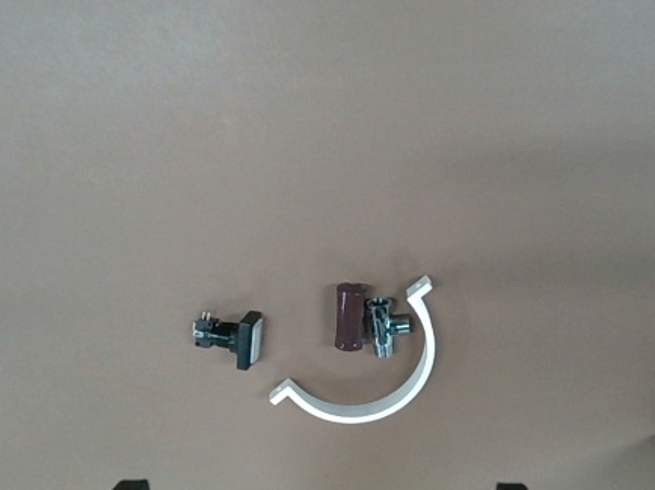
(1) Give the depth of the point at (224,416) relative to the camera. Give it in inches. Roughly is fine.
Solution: approx. 24in
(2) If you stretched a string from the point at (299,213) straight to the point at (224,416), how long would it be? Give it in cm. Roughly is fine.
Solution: approx. 23cm
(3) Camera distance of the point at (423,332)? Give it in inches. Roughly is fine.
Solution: approx. 23in
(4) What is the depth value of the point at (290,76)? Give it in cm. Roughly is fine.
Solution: approx. 52cm
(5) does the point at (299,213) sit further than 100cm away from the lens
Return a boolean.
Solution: false
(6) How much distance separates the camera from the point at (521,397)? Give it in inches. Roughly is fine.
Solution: approx. 23in
